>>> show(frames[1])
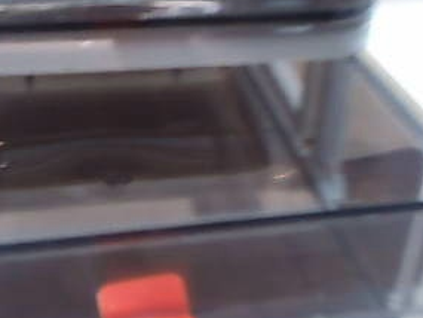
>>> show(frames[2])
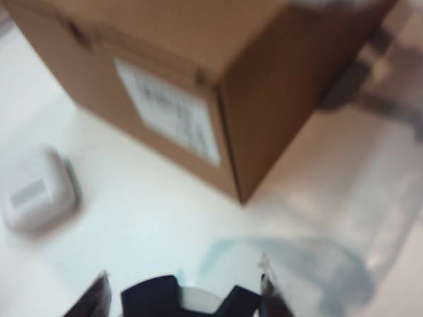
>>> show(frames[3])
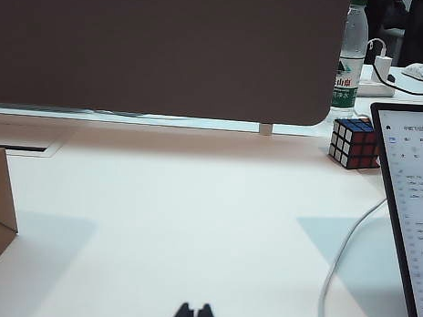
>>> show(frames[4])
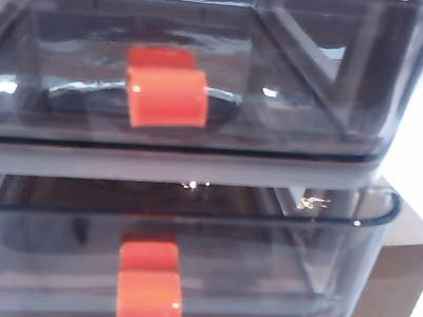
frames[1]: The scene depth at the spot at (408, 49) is 57.2cm.
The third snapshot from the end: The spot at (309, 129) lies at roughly 21.3cm from the camera.
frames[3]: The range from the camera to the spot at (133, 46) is 62.3cm.
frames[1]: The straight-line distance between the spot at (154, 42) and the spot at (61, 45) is 2.3cm.
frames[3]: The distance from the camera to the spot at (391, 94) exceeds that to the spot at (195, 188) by 43.7cm.
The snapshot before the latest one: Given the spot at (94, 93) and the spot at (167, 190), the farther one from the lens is the spot at (94, 93).
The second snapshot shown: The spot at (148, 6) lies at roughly 15.1cm from the camera.
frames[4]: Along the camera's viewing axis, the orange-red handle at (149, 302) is 12.1cm out.
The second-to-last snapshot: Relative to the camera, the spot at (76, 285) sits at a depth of 35.0cm.
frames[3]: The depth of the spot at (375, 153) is 59.1cm.
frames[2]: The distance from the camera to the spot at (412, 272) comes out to 15.4cm.
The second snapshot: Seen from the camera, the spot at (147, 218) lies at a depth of 19.8cm.
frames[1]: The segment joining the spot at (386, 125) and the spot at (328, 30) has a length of 9.3cm.
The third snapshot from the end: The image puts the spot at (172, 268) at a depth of 17.8cm.
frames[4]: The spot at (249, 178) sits 12.1cm from the camera.
